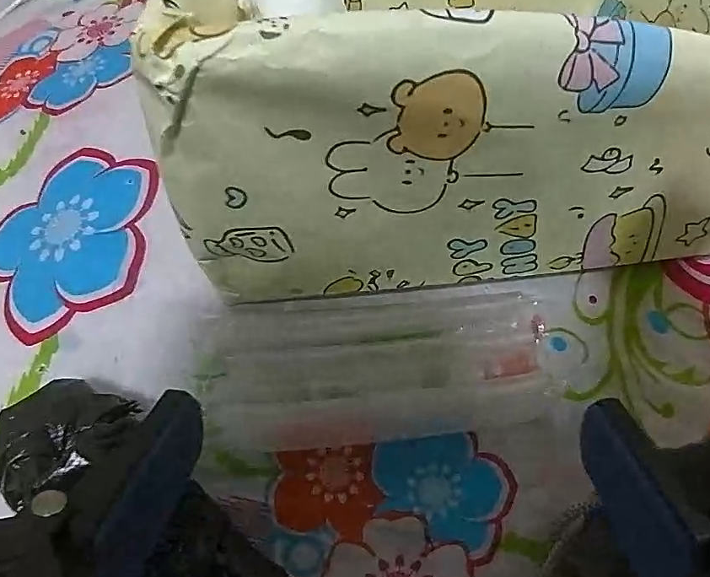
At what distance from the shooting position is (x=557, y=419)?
14.4 centimetres

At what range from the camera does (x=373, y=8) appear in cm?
21.6

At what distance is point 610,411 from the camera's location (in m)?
0.097

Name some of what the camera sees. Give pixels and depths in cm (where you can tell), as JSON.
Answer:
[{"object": "black crumpled bag", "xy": [62, 450], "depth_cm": 11.0}, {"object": "pale yellow cartoon-print box", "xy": [467, 138], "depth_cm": 10.4}, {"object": "clear plastic pack", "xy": [374, 358]}]

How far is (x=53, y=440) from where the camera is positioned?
0.365ft

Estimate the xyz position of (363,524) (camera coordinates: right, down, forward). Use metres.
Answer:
(0.001, 0.064, 0.131)

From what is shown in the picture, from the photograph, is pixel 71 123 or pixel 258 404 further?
pixel 71 123

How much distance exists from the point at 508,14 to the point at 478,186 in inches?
1.73

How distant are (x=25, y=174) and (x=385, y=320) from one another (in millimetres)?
183

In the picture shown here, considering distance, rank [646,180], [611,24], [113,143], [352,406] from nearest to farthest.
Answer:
[611,24]
[646,180]
[352,406]
[113,143]

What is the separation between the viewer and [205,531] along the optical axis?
4.20 inches

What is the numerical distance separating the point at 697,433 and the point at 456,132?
0.414ft

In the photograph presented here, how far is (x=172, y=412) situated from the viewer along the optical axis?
103mm

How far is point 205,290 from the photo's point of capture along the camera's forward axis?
0.562 feet

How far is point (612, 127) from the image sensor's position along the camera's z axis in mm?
105

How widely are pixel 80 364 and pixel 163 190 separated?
7.8 cm

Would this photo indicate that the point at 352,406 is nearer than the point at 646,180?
No

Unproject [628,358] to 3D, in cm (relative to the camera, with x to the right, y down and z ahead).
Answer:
(9.0, 2.4, 15.4)
